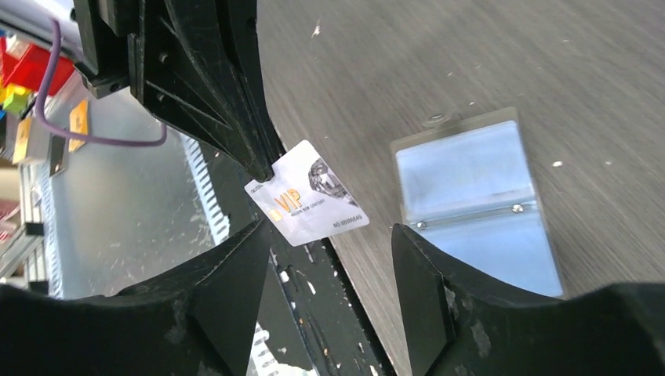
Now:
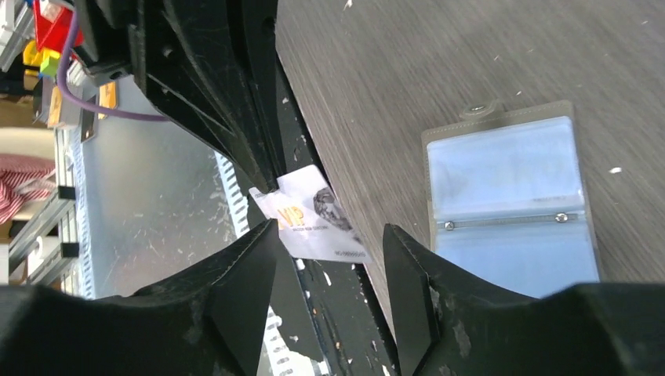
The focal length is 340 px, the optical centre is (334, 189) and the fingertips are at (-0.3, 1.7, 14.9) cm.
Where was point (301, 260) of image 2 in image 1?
[285, 272]
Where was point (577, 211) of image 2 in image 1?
[530, 202]
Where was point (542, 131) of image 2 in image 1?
[494, 135]
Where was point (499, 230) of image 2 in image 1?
[465, 226]
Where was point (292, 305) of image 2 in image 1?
[279, 318]
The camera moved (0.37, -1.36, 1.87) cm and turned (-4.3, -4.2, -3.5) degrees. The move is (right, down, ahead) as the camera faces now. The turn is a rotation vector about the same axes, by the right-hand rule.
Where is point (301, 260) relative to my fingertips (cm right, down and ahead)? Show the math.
Same point in image 1: (285, 272)
Lens distortion: small
Corrected for the turn = (285, 272) rotated by (4.3, 4.2, 3.5) degrees = (307, 243)
Parallax in y = 243 - 260 = -17 px
Pixels from centre = 243 - 189 = 54 px
Depth = (focal length · move down - pixels from centre · move ahead) / parallax = (340 · (-1.36) - 54 · 1.87) / (-17) = (-462.4 - 100.98) / (-17) = -563.38 / (-17) = 33.1 cm
Right of the camera = (x - centre x) · depth / focal length = (301 - 334) · 33.1 / 340 = -3.2 cm
Down from the camera = (y - centre y) · depth / focal length = (260 - 189) · 33.1 / 340 = 6.9 cm
Offset = (right, down, depth) - fingertips = (-3.2, 6.9, 33.1) - (-0.3, 1.7, 14.9) = (-2.9, 5.2, 18.2) cm
Between the fingers? no
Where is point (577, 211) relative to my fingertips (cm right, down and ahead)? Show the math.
Same point in image 1: (530, 202)
Lens distortion: small
Corrected for the turn = (530, 202) rotated by (4.3, 4.2, 3.5) degrees = (564, 190)
Parallax in y = 190 - 211 = -21 px
Pixels from centre = 190 - 189 = 1 px
Depth = (focal length · move down - pixels from centre · move ahead) / parallax = (340 · (-1.36) - 1 · 1.87) / (-21) = (-462.4 - 1.87) / (-21) = -464.27 / (-21) = 22.1 cm
Right of the camera ≈ 16.0 cm
Down from the camera ≈ 1.5 cm
Offset = (right, down, depth) - fingertips = (16.0, 1.5, 22.1) - (-0.3, 1.7, 14.9) = (16.3, -0.2, 7.2) cm
Between the fingers? no
